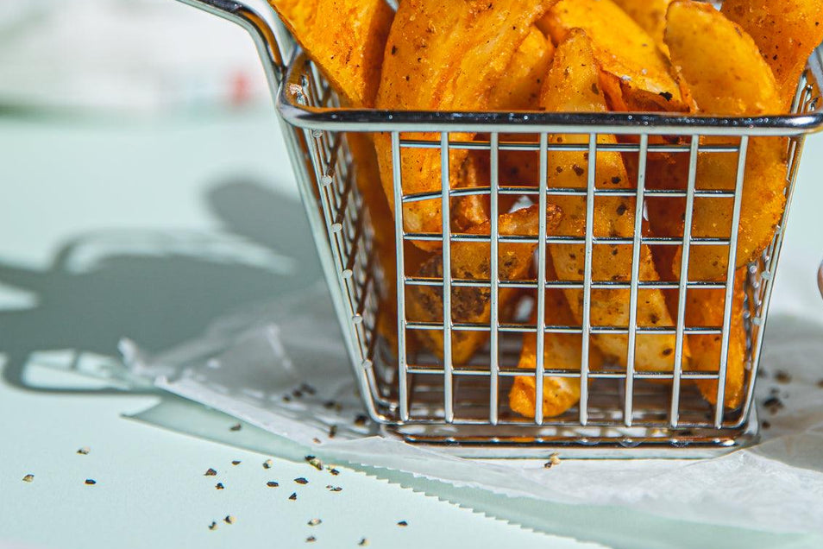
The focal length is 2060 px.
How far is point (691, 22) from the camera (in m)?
0.412
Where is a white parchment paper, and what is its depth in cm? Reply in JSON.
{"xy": [711, 491], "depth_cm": 42.8}
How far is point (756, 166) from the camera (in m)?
0.429
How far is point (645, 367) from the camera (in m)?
0.452
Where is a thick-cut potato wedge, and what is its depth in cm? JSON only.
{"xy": [765, 178], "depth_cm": 42.9}
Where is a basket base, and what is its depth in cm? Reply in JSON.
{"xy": [576, 440], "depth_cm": 44.8}
